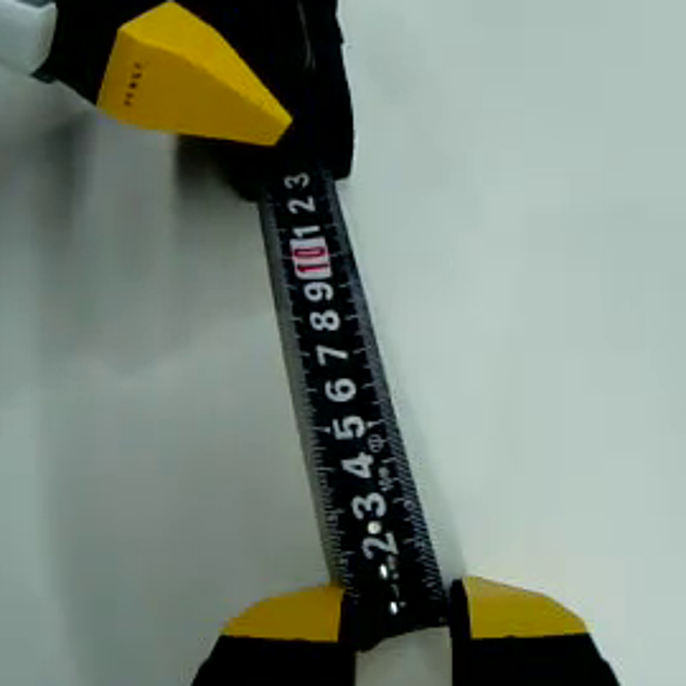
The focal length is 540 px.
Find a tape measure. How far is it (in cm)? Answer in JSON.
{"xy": [377, 534], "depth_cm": 11.3}
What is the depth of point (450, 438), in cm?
13.9
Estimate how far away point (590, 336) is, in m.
0.148
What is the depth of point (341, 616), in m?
0.090
